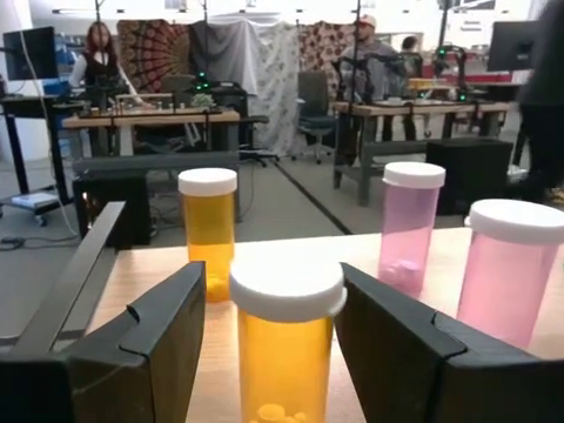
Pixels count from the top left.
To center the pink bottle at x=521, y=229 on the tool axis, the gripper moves 8 cm right and 1 cm up.
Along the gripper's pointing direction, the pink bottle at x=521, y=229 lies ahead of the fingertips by 1 cm.
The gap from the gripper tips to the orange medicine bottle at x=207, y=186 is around 7 cm.
